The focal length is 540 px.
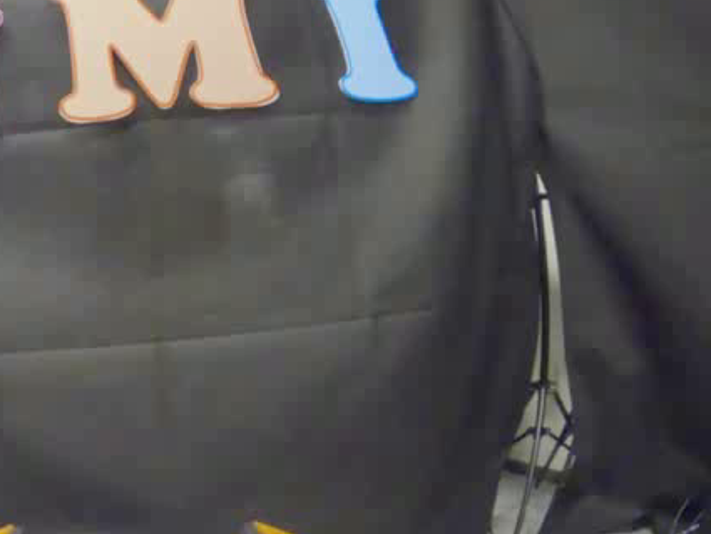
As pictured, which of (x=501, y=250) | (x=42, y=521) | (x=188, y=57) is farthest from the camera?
(x=501, y=250)

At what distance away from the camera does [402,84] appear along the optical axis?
94.7 centimetres

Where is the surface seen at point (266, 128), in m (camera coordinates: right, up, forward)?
(-0.130, 0.255, 0.835)

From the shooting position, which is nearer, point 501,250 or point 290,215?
point 290,215

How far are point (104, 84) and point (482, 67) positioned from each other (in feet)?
2.398

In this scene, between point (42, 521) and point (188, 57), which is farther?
point (188, 57)

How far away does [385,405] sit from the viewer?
87.5cm

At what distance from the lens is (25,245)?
0.667 meters

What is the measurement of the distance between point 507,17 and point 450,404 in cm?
96.3

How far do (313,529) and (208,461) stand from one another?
0.249 m

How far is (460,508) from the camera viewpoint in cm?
105.1

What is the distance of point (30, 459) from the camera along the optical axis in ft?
2.098

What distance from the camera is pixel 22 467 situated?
0.633m

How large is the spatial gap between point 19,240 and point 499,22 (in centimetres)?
112.7

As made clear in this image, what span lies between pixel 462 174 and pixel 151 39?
0.591 m

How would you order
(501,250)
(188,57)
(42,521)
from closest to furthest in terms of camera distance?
(42,521) < (188,57) < (501,250)

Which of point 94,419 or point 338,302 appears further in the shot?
point 338,302

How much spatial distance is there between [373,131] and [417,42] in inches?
10.62

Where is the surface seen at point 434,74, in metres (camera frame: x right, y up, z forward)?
(0.181, 0.411, 0.976)

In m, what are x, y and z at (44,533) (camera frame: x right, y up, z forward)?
(-0.441, -0.484, 0.636)

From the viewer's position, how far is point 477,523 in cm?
109.0

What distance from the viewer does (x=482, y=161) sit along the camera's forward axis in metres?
0.996

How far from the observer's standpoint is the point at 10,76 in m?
0.677
